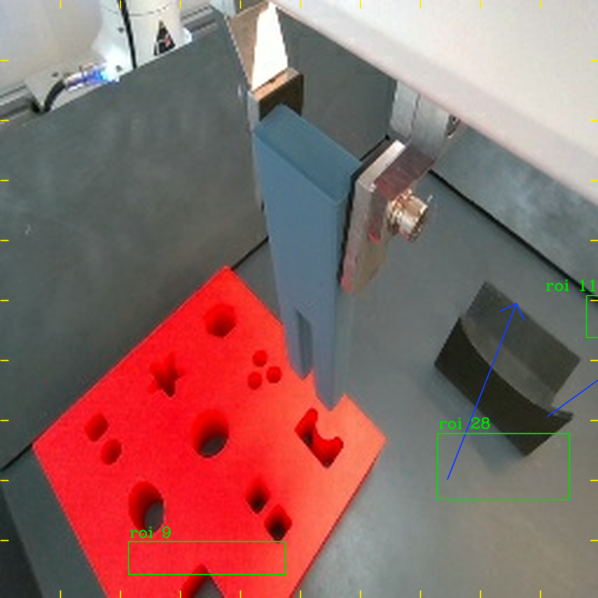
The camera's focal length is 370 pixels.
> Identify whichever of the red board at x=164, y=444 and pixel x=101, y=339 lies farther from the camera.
pixel x=101, y=339
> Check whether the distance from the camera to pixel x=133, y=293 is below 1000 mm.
yes
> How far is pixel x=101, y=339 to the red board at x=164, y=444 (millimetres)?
132 mm
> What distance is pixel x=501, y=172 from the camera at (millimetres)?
515 mm
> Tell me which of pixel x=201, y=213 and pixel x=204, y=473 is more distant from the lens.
pixel x=201, y=213
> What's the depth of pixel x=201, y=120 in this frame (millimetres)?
444 mm
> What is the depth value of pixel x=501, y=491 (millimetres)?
371 mm
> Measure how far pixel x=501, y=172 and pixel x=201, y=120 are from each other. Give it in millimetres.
413 mm
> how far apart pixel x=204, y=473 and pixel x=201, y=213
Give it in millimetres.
237 mm
